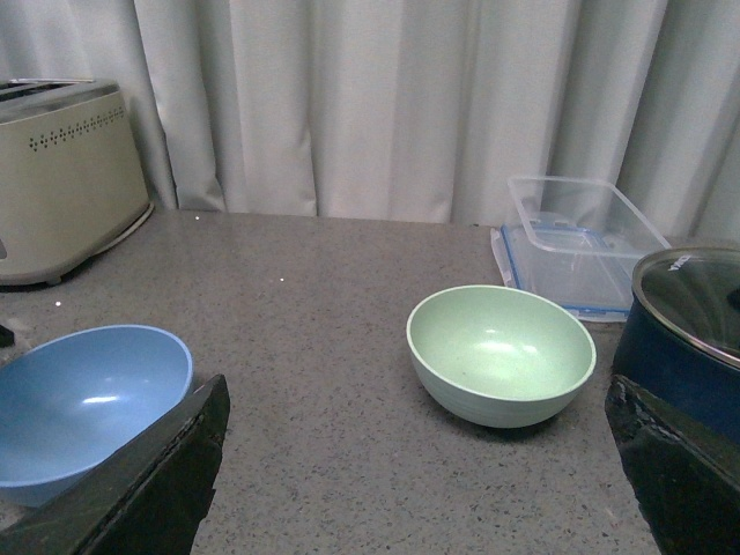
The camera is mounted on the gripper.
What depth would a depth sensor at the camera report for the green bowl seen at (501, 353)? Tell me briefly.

Somewhere near 39.6cm.

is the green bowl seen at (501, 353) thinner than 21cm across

Yes

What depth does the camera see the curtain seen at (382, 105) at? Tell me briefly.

Its depth is about 58.5cm.

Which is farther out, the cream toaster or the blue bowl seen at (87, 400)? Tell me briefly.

That would be the cream toaster.

